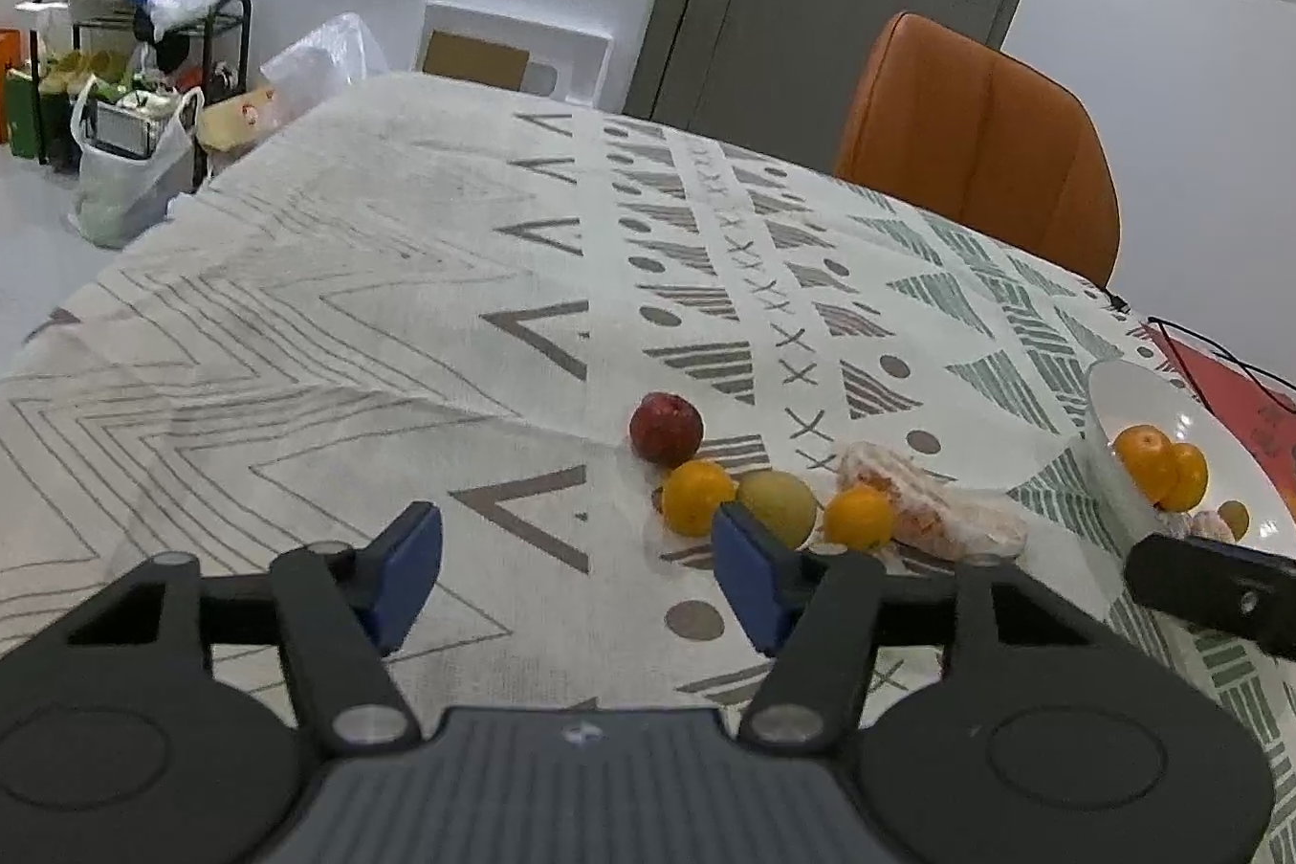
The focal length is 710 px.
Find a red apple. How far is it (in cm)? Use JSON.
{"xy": [664, 427], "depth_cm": 24.0}
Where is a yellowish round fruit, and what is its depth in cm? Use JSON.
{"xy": [780, 500], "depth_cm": 21.6}
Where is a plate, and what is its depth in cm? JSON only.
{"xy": [1126, 396], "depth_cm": 33.7}
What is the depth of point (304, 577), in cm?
8.7
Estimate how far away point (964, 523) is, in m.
0.230
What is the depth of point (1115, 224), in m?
0.756
